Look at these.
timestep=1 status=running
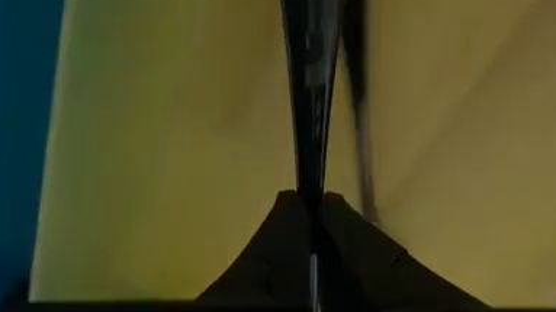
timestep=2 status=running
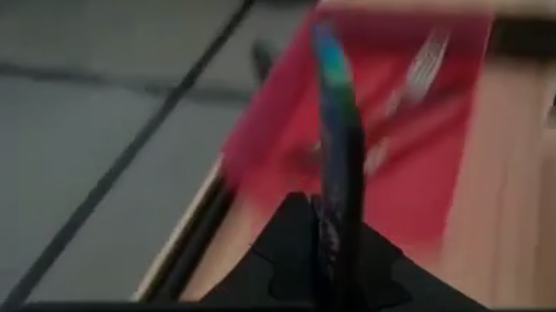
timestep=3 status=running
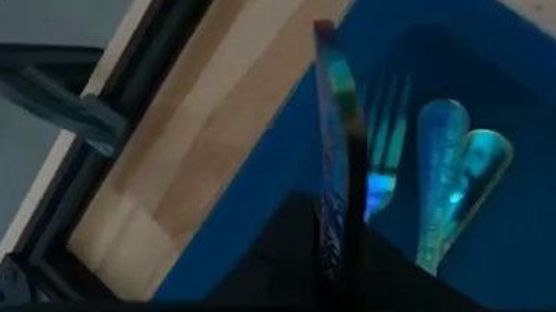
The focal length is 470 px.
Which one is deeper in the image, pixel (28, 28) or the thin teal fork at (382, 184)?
Pixel (28, 28).
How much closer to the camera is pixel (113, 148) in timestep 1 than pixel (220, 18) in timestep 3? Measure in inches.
1.8 inches.
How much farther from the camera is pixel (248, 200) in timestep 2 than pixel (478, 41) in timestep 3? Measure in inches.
8.8 inches.
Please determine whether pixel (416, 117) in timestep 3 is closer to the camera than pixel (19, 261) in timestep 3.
Yes.
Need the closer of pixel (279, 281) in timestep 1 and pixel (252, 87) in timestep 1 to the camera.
Pixel (279, 281) in timestep 1.
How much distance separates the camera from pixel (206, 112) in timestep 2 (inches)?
About 73.7 inches.
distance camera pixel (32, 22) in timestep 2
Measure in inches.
About 112.0 inches.
